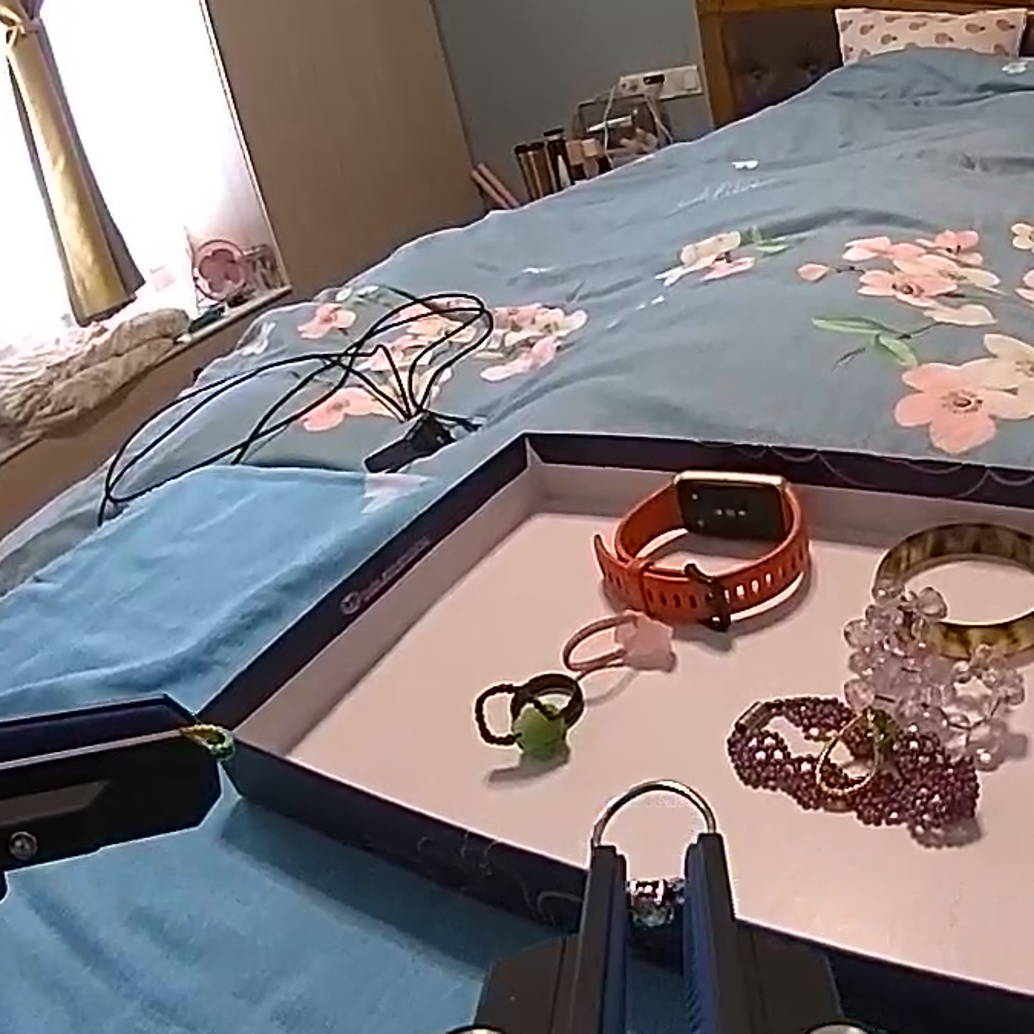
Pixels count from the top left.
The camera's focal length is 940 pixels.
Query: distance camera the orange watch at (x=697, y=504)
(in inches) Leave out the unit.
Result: 13.1
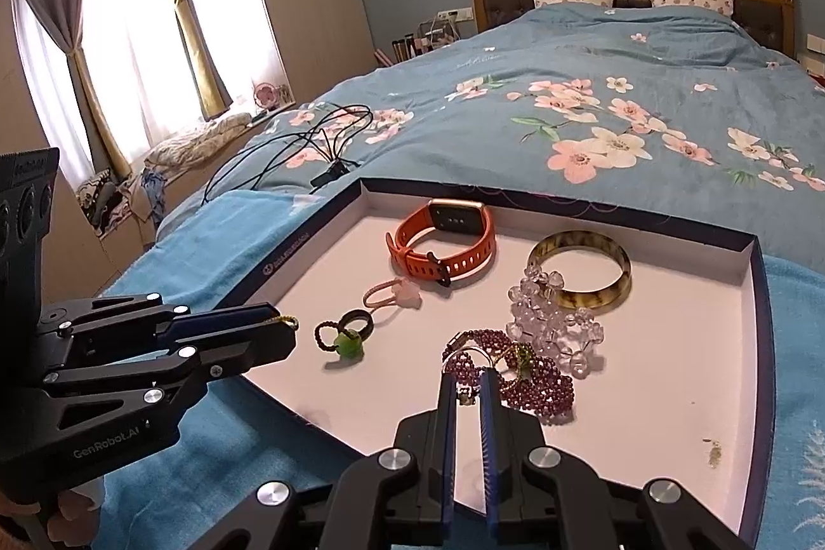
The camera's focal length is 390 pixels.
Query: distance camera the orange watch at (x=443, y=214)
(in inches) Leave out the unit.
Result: 10.4
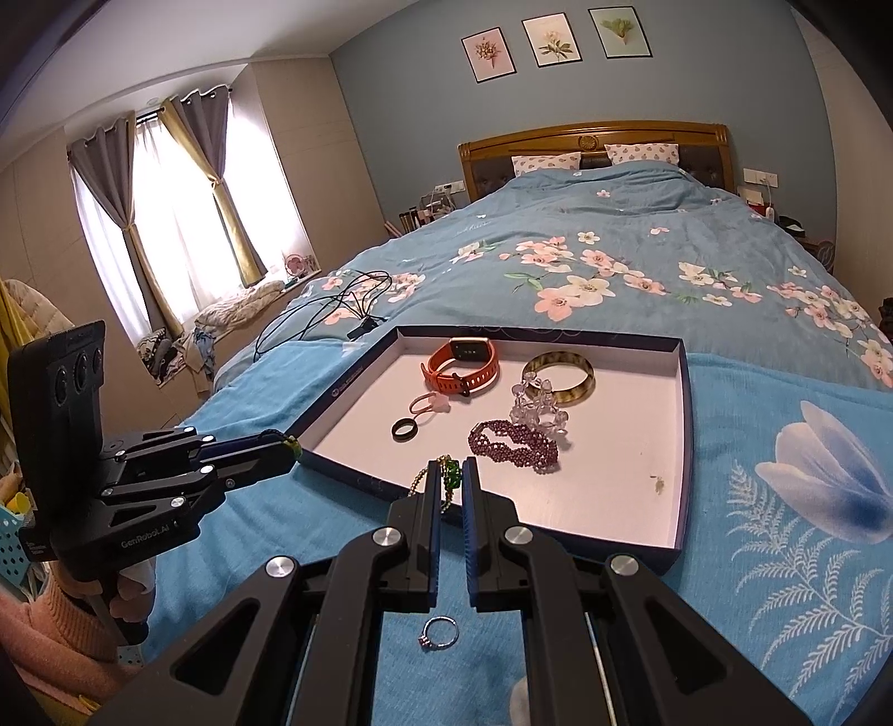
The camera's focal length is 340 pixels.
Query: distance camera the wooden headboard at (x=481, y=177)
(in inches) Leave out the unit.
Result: 79.8
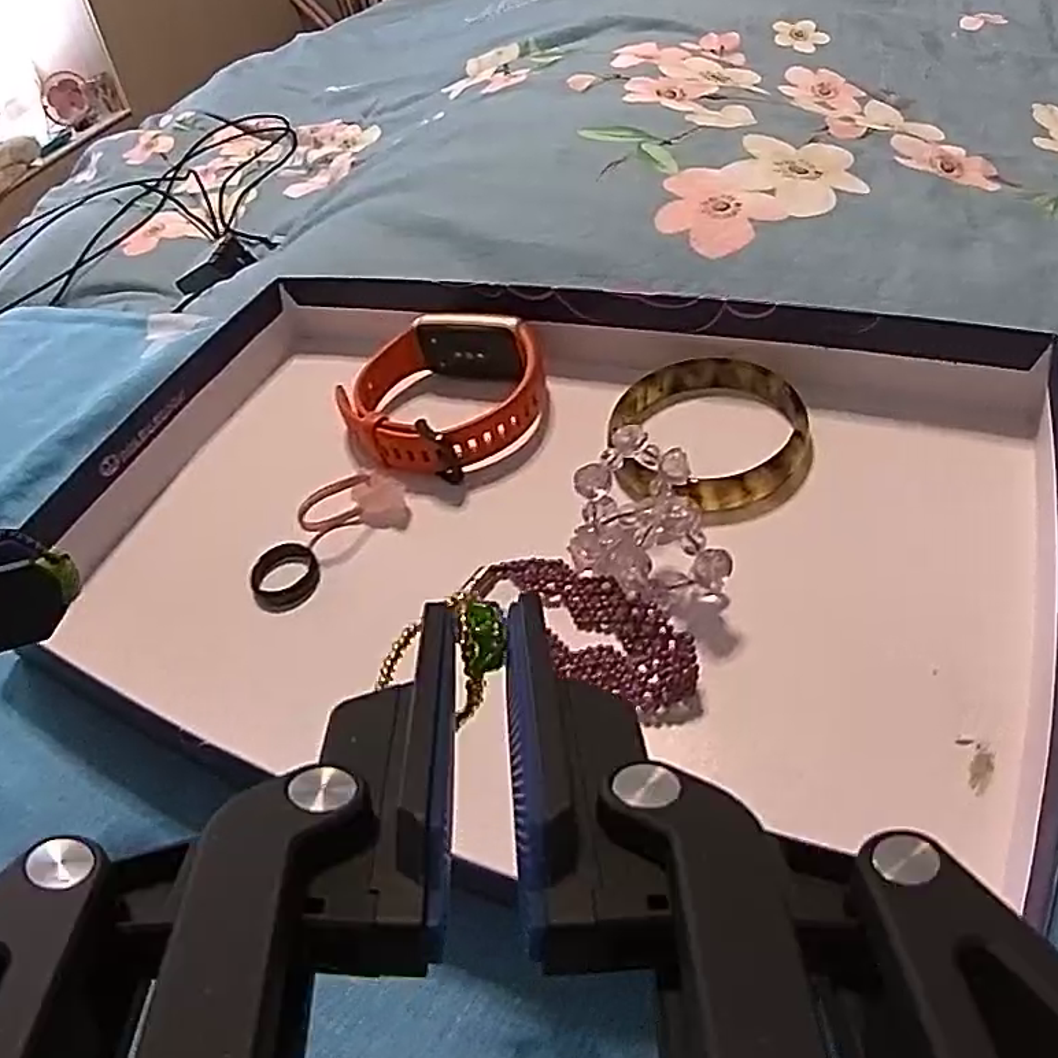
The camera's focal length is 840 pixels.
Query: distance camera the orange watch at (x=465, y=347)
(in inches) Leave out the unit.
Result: 11.6
